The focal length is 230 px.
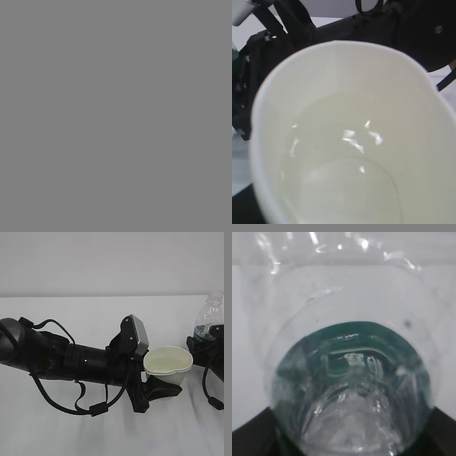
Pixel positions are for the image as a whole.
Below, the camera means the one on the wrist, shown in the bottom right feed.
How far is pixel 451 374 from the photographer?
0.180 meters

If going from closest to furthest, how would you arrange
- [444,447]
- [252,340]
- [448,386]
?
[444,447], [448,386], [252,340]

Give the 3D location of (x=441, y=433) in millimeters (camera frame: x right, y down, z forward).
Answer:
(29, 27, 69)

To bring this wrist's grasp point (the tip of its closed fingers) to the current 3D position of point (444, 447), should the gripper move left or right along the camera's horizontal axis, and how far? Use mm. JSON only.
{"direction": "right", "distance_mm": 24}

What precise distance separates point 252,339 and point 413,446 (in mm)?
188

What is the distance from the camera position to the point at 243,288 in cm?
30.8

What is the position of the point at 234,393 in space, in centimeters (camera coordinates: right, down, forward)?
(-8.2, 3.7, 17.7)

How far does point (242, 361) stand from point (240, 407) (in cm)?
4.9

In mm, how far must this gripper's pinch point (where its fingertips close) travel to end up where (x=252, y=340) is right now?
139

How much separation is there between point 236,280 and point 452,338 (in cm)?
28.9

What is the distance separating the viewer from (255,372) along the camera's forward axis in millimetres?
193

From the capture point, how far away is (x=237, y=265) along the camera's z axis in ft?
1.206

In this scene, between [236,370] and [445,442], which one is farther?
[236,370]

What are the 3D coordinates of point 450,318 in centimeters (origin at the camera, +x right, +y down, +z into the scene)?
(11.1, -2.6, 23.7)

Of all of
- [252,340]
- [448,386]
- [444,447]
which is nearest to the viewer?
[444,447]

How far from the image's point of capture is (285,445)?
0.078 m

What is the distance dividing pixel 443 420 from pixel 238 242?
1.341 feet

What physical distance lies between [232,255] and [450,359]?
0.379 m

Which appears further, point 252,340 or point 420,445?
point 252,340

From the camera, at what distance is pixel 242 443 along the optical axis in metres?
0.066

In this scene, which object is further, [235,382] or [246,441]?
[235,382]

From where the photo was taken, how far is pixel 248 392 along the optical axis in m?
0.177

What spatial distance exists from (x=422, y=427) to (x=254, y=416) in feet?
0.412

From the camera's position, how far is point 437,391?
0.169 meters

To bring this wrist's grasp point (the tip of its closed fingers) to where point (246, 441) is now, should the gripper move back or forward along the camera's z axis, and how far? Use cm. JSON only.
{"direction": "back", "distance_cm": 5.5}

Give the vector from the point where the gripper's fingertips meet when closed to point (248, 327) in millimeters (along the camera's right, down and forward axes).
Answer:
(-100, -38, 118)

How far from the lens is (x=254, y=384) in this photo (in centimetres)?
18.3
